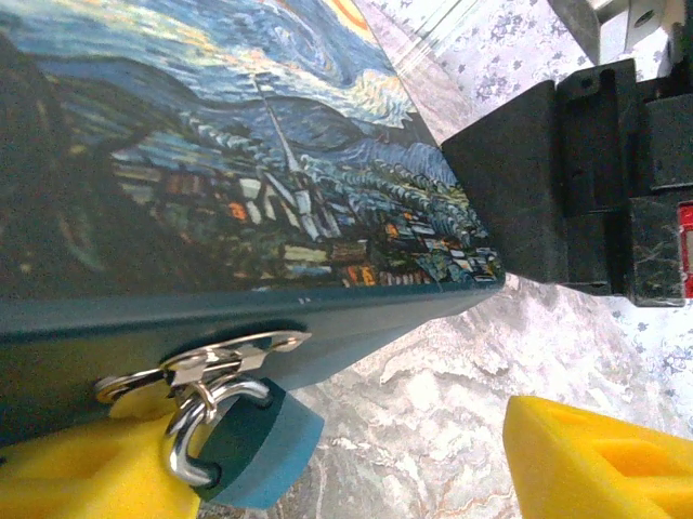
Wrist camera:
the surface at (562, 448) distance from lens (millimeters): 69
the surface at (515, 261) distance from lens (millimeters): 125
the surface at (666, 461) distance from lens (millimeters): 66
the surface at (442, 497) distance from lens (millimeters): 160
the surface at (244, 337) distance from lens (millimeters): 66
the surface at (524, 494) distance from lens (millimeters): 84
